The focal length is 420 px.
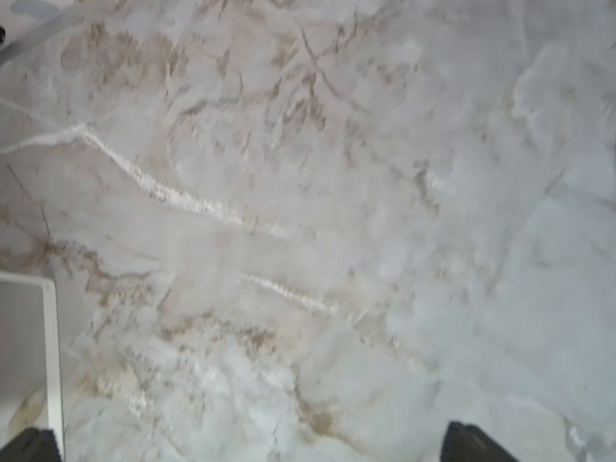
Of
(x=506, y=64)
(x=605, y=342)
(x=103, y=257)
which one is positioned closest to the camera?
(x=605, y=342)

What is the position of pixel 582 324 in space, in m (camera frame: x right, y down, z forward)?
(0.145, 0.046, 0.249)

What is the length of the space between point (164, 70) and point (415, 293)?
0.258m

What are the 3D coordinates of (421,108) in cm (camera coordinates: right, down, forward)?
(7.3, -7.7, 28.8)

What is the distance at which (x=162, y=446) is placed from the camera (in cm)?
28.0

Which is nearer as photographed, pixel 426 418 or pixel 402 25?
pixel 426 418

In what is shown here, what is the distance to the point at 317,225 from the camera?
287mm

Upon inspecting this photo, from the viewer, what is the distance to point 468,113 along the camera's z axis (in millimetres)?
282

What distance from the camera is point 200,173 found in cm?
31.3

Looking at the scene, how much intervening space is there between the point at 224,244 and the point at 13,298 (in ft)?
0.644

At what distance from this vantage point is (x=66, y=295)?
318 mm

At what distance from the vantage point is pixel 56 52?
37.0cm

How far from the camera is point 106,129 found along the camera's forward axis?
34.0 cm

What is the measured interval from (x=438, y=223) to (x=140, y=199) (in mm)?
220

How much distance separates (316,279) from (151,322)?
0.125 m

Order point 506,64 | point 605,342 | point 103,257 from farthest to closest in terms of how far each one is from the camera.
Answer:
1. point 103,257
2. point 506,64
3. point 605,342

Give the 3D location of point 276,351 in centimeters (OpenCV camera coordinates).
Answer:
(-2.3, 7.3, 27.7)

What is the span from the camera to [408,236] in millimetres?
275

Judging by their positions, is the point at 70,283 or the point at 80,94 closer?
the point at 70,283

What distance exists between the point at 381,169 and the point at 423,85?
0.201 ft

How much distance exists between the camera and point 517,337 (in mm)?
254

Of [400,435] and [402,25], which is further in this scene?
[402,25]

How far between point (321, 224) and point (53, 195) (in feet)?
0.783
